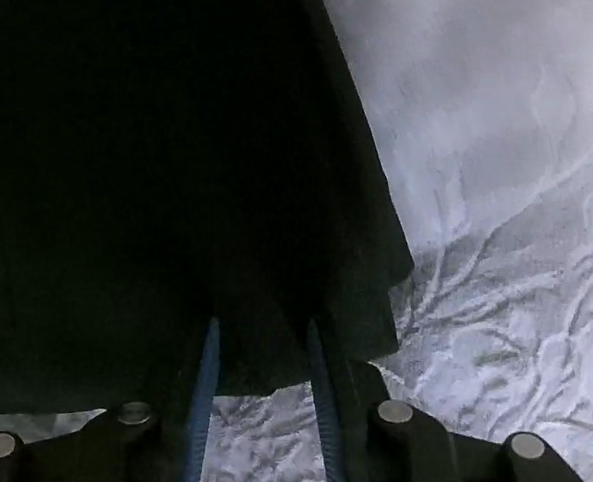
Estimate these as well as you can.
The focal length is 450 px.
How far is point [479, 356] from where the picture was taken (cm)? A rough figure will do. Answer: 14
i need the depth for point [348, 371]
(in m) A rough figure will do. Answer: 0.09
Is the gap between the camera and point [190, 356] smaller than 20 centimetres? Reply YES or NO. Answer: YES
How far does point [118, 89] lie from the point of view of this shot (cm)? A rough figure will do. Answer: 12
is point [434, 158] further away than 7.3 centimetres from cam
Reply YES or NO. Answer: YES
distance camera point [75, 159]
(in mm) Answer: 130
